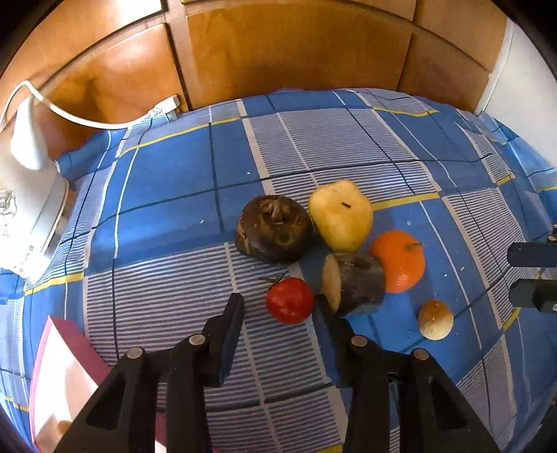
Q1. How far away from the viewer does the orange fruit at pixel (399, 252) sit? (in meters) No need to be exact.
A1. Roughly 0.11 m.

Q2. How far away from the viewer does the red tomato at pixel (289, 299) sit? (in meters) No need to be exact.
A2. Roughly 0.11 m.

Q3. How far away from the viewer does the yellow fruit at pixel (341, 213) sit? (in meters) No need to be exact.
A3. Roughly 0.11 m.

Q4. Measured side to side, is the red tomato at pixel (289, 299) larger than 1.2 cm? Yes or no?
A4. Yes.

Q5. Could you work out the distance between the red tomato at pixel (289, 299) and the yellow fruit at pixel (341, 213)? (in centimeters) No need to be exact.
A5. I get 5 cm.

